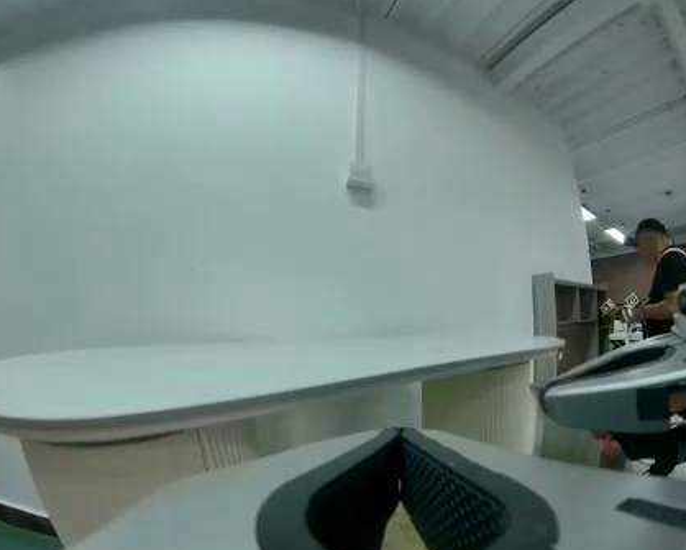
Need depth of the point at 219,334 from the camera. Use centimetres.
70.5
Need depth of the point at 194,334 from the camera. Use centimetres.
68.7
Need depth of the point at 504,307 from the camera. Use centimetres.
100.4
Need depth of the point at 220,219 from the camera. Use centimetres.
76.3
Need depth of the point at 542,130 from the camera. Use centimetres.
143.4
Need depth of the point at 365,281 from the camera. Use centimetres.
84.7
